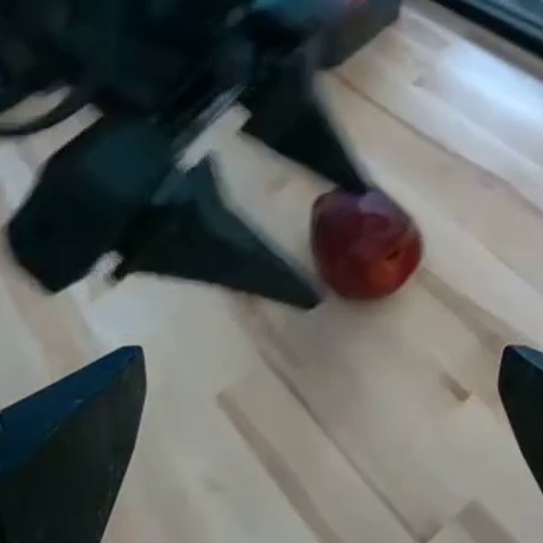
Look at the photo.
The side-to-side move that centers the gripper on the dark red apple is 4.0 cm to the right.
